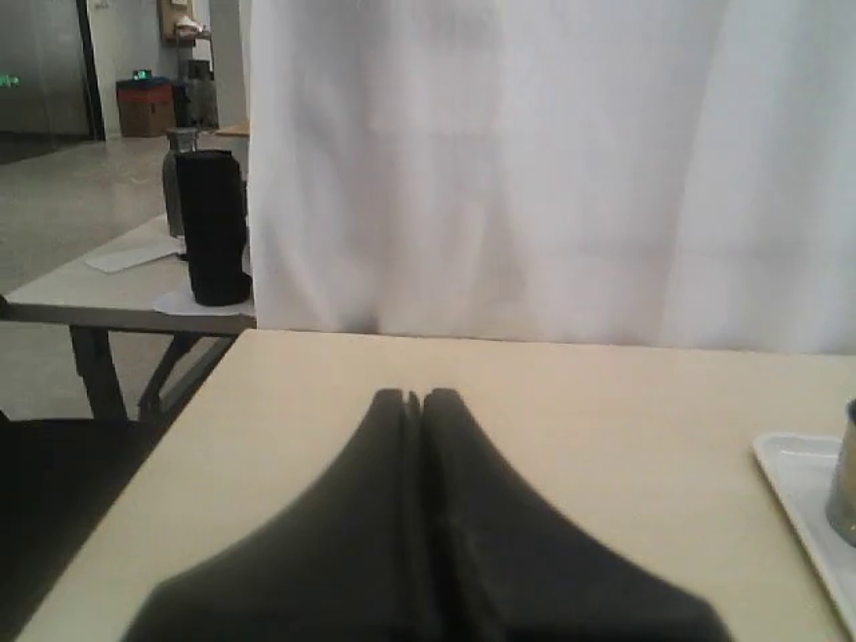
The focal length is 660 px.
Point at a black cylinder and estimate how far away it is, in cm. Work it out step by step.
Pixel: (209, 174)
Endpoints: (206, 150), (224, 305)
Apparent size = √((224 − 206)² + (305 − 150)²) = 156 px
Physical size ≈ 18.2 cm
Distance from the camera = focal length × physical size ÷ apparent size = 660 × 18.2 ÷ 156 = 77.0 cm
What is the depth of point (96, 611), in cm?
36.7
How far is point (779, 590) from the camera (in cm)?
38.1
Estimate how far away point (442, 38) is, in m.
0.57
